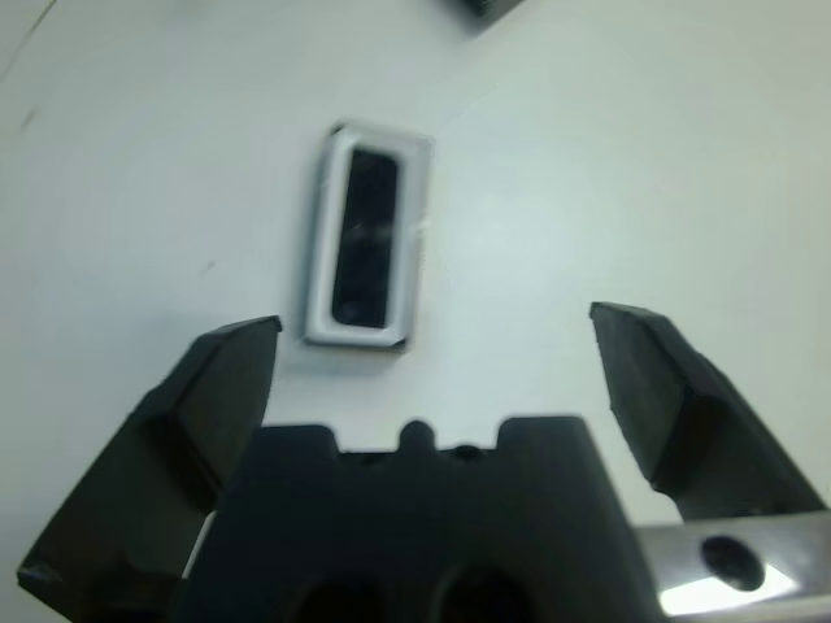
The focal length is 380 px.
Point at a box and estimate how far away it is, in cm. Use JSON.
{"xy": [326, 278], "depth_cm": 16.5}
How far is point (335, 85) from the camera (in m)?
0.201
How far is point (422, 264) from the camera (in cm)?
20.1
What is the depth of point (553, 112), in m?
0.235
